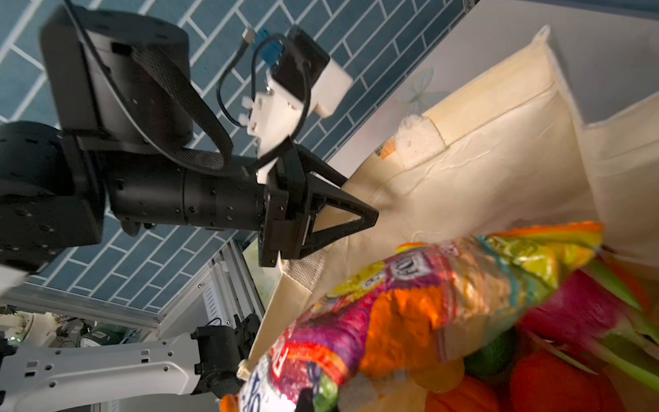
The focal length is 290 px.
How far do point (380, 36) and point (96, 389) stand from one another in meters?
0.716

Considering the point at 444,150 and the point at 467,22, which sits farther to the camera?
the point at 467,22

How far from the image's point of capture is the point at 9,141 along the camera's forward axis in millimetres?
156

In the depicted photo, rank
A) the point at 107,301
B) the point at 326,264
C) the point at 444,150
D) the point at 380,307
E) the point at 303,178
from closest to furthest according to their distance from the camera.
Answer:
the point at 380,307, the point at 303,178, the point at 444,150, the point at 326,264, the point at 107,301

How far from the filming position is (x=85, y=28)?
138mm

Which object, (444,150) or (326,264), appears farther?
(326,264)

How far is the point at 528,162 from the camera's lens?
0.752 feet

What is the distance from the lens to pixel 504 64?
0.636ft

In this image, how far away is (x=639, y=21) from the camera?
46.4cm

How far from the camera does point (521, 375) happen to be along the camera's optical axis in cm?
25.8

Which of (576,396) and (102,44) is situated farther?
(576,396)

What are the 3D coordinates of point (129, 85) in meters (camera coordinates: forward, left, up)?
(0.149, 0.103, 0.057)

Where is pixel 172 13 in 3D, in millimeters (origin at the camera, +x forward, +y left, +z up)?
(439, 231, 260)

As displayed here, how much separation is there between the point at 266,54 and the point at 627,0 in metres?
0.596

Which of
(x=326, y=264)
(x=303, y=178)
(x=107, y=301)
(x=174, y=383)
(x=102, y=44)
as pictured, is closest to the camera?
(x=102, y=44)

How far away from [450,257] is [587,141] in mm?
116

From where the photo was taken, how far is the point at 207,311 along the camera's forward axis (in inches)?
24.81

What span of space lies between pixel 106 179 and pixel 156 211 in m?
0.034

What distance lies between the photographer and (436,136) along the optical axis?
23.6 cm

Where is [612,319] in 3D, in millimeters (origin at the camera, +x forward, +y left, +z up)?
(217, -206, -78)

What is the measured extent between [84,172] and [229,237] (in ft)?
1.817

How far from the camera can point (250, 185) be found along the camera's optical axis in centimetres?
21.3

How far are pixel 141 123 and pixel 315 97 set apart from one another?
0.104 metres
